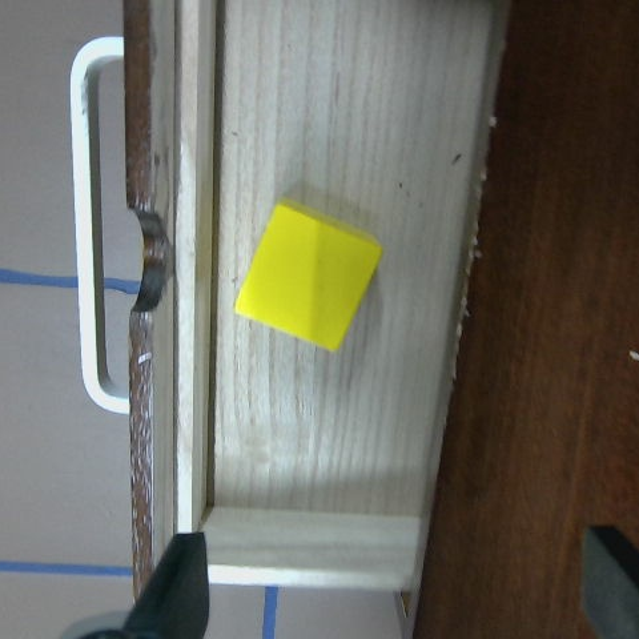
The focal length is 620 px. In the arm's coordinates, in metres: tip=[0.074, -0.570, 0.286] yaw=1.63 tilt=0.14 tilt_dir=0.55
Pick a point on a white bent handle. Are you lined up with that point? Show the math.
White bent handle: at (101, 52)
Where the gripper would land: (348, 359)
Gap right in the picture ≈ -0.098 m
Gap up in the picture ≈ 0.143 m
Picture right, in the arm's axes = (cos(yaw), sin(yaw)) = (cos(1.63), sin(1.63)) = (-0.059, 0.998)
Picture up, in the arm's axes = (-sin(yaw), cos(yaw)) = (-0.998, -0.059)
Move = gap right · picture right + gap up · picture up = -0.098 · (-0.059, 0.998) + 0.143 · (-0.998, -0.059) = (-0.137, -0.106) m
Target = tip + move = (0.074, -0.570) + (-0.137, -0.106) = (-0.063, -0.676) m
Distance to move = √((-0.137)² + (-0.106)²) = 0.173 m
Lined up (within 0.02 m)? 0.173 ≥ 0.02, so no
